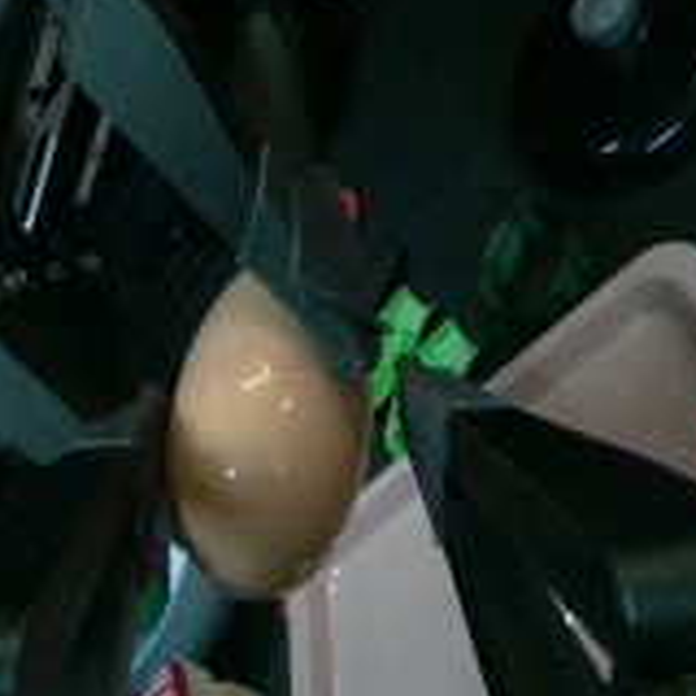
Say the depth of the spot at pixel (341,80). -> 48.9 centimeters
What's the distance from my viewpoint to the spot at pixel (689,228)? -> 28.4 centimeters
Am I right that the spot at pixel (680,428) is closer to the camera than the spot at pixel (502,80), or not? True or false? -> True
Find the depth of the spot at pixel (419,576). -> 31.3 centimeters
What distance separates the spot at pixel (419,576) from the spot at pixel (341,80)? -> 28.5 centimeters
